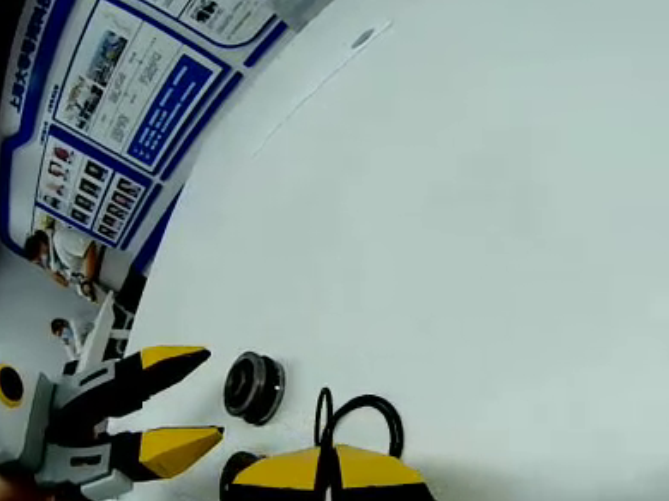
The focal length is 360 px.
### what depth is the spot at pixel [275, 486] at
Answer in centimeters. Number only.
7.1

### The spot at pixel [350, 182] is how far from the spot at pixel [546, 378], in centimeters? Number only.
18.9

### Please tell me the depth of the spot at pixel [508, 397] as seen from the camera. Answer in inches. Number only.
4.1

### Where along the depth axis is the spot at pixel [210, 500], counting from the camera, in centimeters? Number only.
19.6

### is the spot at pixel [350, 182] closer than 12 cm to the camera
no

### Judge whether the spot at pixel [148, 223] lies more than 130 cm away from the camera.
yes

